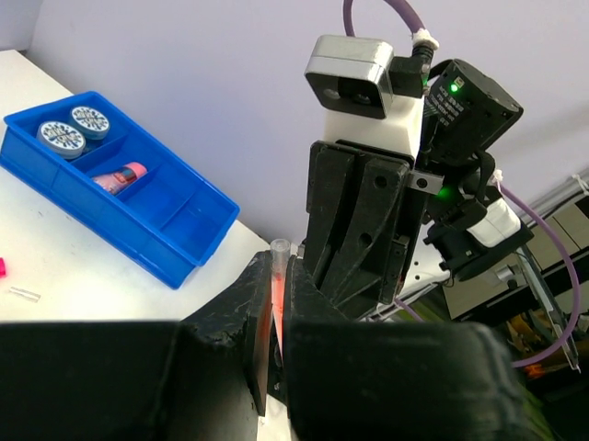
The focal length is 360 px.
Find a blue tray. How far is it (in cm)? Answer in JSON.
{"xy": [168, 220], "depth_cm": 66.5}
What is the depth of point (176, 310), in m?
0.585
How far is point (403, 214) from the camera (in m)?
0.229
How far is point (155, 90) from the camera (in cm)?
75.4
